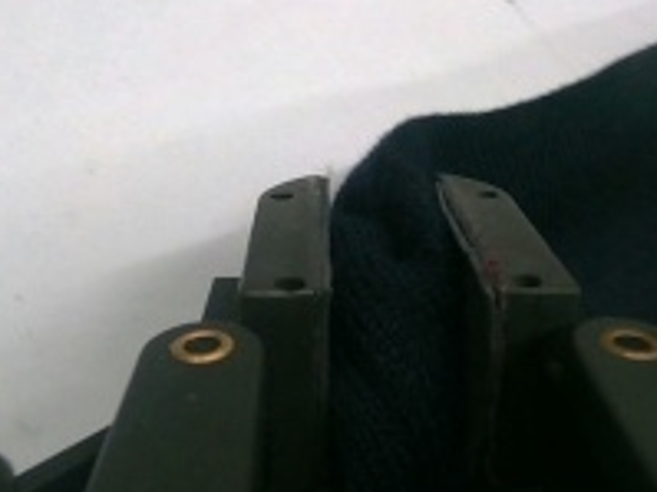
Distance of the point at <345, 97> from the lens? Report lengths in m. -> 0.145 meters
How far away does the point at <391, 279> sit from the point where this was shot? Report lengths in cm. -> 9.5 centimeters
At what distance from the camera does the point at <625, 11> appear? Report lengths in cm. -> 18.0 centimeters
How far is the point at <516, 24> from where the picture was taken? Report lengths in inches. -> 6.7 inches
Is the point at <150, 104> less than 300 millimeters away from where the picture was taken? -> yes
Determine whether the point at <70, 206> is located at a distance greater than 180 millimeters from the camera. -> no
